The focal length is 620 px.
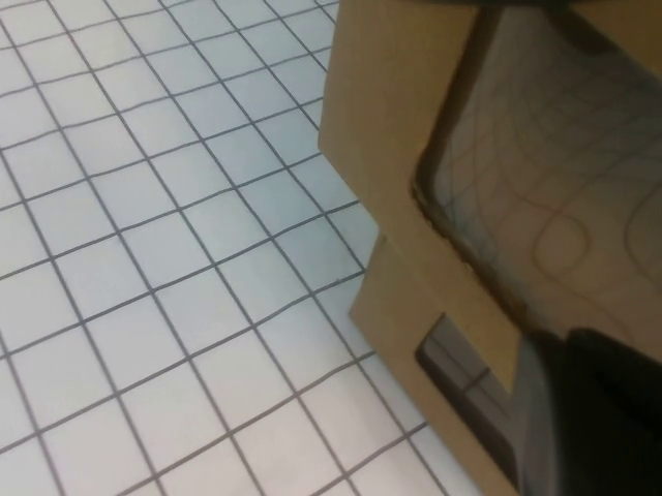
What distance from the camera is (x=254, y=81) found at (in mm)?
490

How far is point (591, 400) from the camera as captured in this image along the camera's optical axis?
0.078 metres

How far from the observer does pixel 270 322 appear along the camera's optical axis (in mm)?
365

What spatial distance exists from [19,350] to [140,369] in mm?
65

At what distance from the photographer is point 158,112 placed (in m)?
0.457

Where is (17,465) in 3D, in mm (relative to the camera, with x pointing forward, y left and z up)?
(304, 147, -102)

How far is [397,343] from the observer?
13.19 inches

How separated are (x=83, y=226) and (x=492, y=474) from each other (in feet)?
0.904

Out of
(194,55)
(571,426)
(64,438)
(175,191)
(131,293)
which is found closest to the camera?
(571,426)

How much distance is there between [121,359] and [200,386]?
4.6 cm

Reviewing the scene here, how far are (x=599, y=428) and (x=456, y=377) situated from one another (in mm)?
242

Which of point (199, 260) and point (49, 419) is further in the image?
point (199, 260)

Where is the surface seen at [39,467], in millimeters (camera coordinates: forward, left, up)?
(304, 136, -103)

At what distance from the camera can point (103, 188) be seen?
410 mm

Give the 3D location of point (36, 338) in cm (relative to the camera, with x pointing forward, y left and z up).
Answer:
(34.3, 15.6, -4.6)

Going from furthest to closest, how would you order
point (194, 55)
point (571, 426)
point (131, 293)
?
point (194, 55) → point (131, 293) → point (571, 426)

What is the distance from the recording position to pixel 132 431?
320 mm

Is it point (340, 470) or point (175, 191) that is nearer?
point (340, 470)

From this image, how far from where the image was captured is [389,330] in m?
0.337

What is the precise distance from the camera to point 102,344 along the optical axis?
0.345 meters

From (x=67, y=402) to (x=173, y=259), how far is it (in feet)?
0.334

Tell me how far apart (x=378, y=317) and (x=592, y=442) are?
0.920ft
